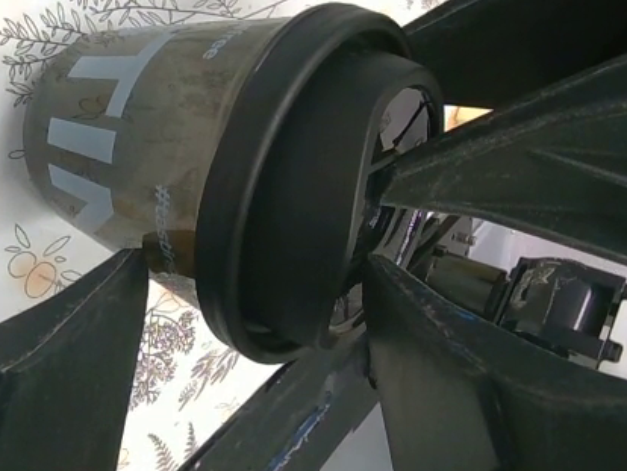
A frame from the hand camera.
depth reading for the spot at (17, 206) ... 17.9 cm
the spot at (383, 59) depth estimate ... 13.0 cm
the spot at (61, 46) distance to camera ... 17.6 cm
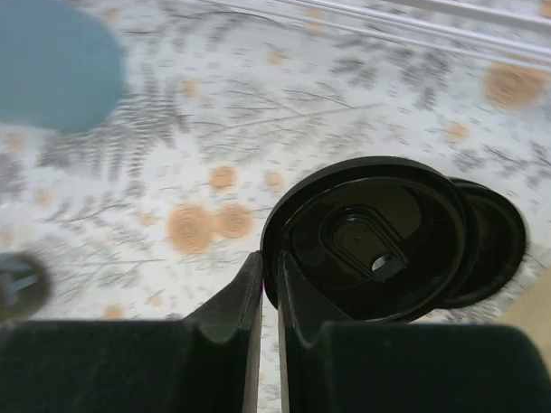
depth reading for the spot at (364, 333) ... 3.3 cm
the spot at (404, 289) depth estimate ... 16.5 cm
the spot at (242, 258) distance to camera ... 31.0 cm
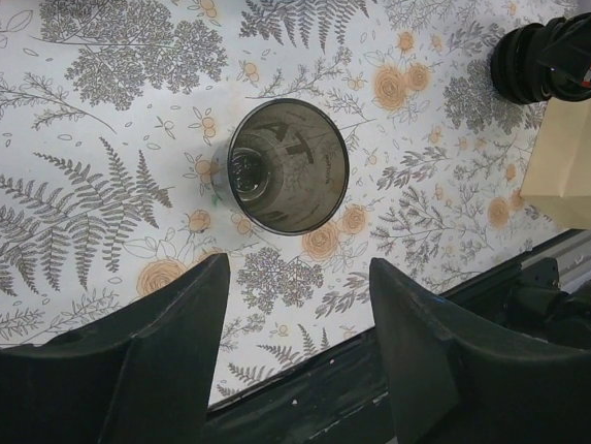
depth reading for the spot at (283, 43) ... 35.8 cm
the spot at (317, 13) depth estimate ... 37.2 cm
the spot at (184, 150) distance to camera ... 32.3 cm
